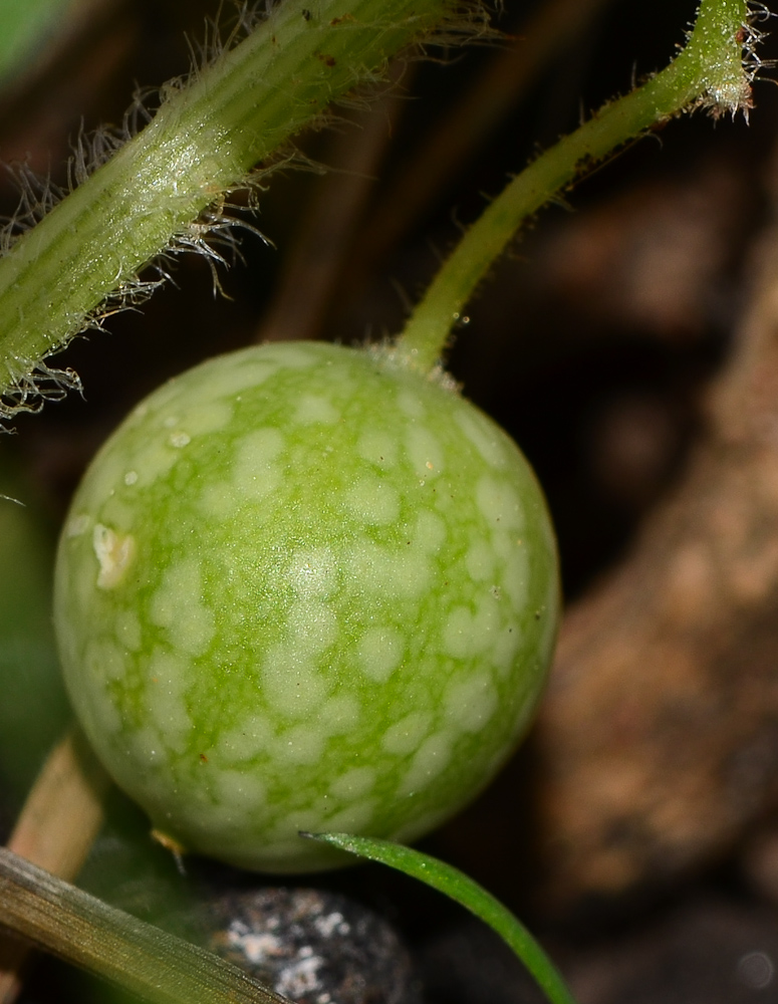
> In this picture, how far from the camera is the mottled green fruit at (304, 604)? In cm, please. Number only.
5.7
> From the point at (236, 401), how far is the mottled green fruit at (304, 604)? In cm, please. Number only.
0.8
> What distance separates the point at (239, 685) from the point at (487, 743)? In cm, please. Number only.
1.0
> camera to the point at (236, 401) distance pls
In cm, please. Number only.
6.0
> The point at (126, 598) — depth? In cm, please. Number only.
5.9
> How far back from the lens is the point at (487, 743)? In cm, please. Number only.
6.1
> Tell me if the point at (239, 685) is nearer to the camera than 3 centimeters. Reply YES or NO.
NO
